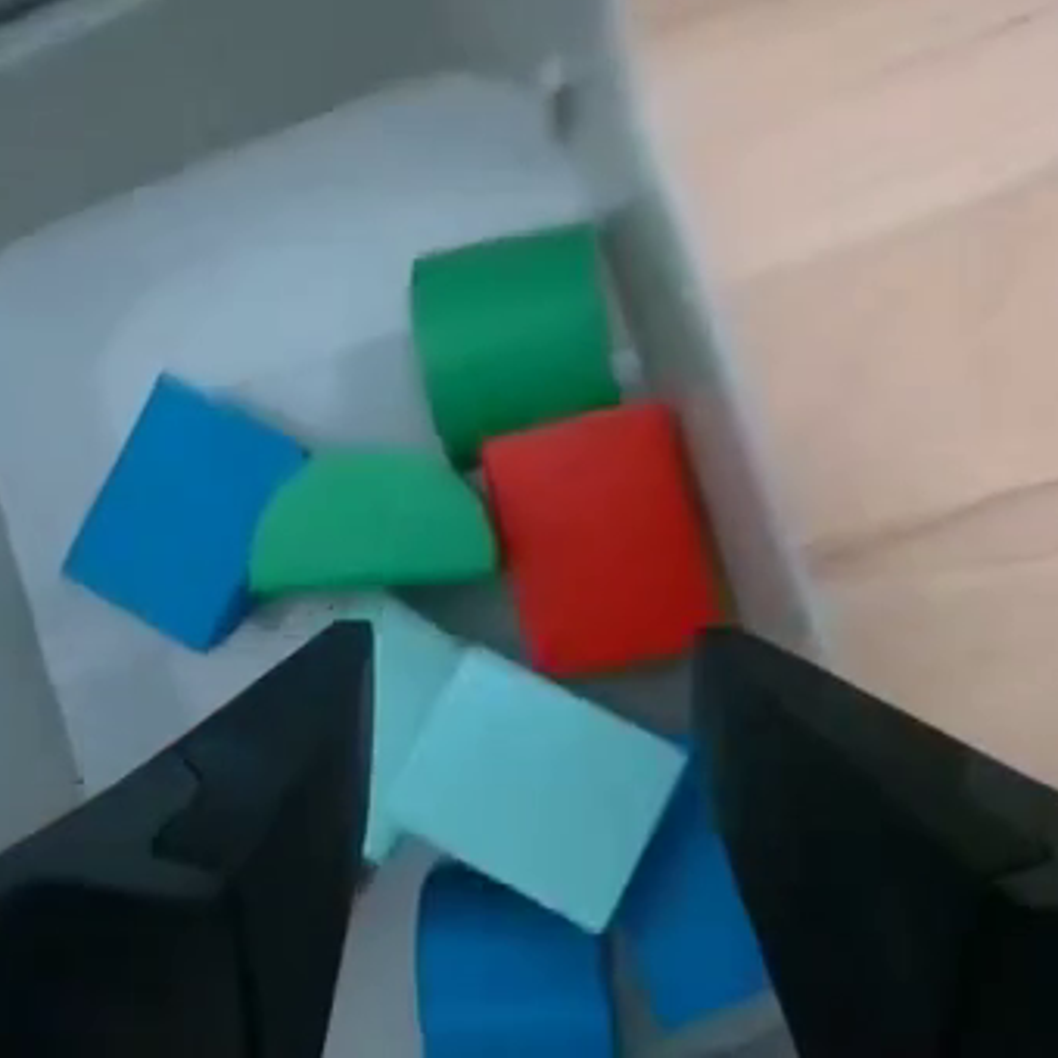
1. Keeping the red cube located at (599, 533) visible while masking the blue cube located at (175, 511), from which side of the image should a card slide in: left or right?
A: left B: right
A
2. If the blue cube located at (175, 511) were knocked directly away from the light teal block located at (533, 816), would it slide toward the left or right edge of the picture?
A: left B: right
A
